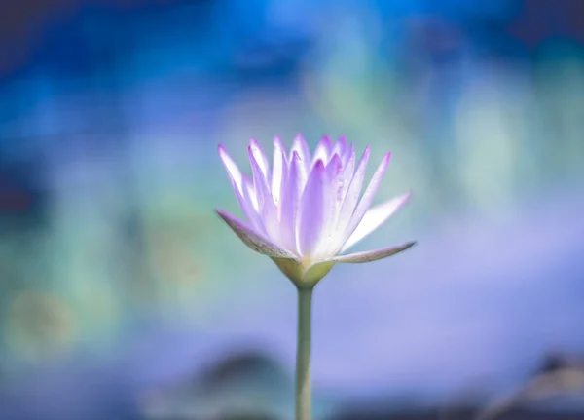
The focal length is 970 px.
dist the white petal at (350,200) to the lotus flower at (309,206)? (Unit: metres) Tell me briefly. That's roughly 0.029 meters.
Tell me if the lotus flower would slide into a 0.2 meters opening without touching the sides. Yes.
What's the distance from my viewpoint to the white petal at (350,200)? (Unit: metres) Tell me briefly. Maybe 0.526 meters.
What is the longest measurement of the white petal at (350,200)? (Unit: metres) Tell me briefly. Estimated 0.059 meters.
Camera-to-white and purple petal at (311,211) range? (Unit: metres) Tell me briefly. Roughly 0.510 meters.
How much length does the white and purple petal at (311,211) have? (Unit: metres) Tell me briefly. About 0.051 meters.
